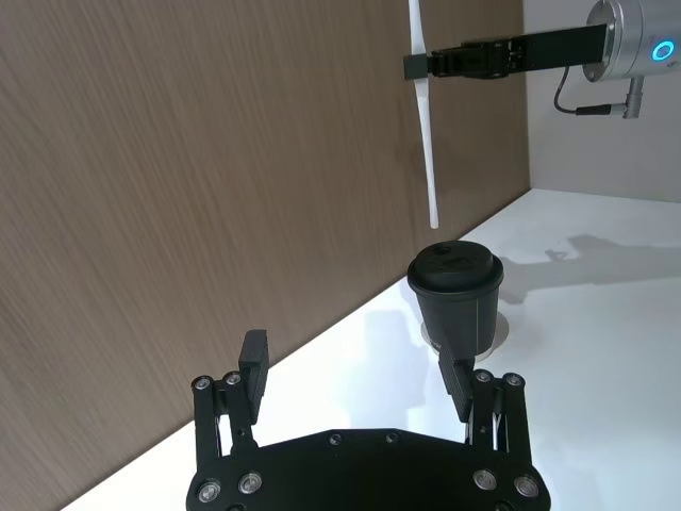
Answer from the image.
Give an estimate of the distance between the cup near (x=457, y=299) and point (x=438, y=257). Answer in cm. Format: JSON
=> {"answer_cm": 5}
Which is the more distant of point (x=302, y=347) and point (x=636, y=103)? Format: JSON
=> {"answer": "point (x=302, y=347)"}
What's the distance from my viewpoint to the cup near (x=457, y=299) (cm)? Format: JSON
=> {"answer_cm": 37}
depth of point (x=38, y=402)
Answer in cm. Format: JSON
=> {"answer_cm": 35}
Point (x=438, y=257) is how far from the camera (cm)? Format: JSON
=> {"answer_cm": 41}
